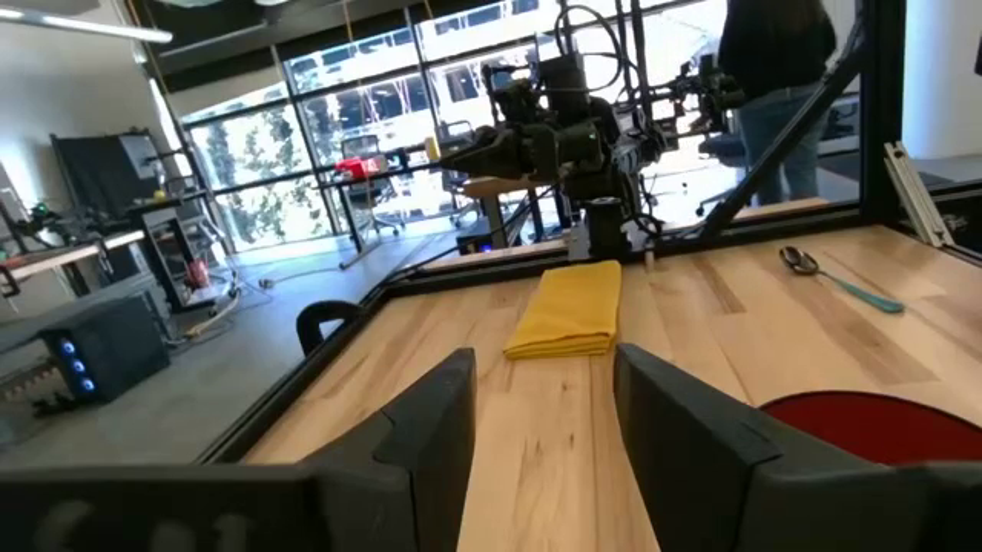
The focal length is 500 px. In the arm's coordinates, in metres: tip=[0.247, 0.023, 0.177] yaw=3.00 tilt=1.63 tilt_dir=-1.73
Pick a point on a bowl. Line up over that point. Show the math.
Bowl: at (876, 423)
Spot straight below the gripper: below the image
Error right in the image ~ 0.166 m
Error up in the image ~ 0.126 m
Image right, in the arm's axes = (cos(yaw), sin(yaw)) = (cos(3.00), sin(3.00)) = (-0.990, 0.141)
Image up, in the arm's axes = (-sin(yaw), cos(yaw)) = (-0.141, -0.990)
Move = error right * image right + error up * image up = 0.166 * (-0.990, 0.141) + 0.126 * (-0.141, -0.990) = (-0.182, -0.101) m
Goal = tip + move = (0.247, 0.023) + (-0.182, -0.101) = (0.065, -0.078) m
Distance to move = sqrt((-0.182)**2 + (-0.101)**2) = 0.208 m
Lined up before moving (within 0.02 m)? 0.208 >= 0.02, so no
